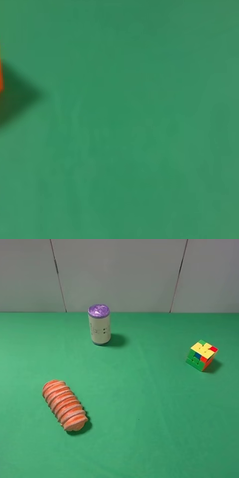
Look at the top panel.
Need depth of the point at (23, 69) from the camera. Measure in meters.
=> 0.480 m.
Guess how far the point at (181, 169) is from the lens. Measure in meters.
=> 0.429 m.
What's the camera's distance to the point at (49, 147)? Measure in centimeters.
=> 42.9 cm.
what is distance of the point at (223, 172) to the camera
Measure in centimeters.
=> 43.1 cm.
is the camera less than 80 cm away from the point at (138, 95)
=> Yes.
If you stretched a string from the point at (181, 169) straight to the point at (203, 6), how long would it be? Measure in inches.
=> 7.8 in.
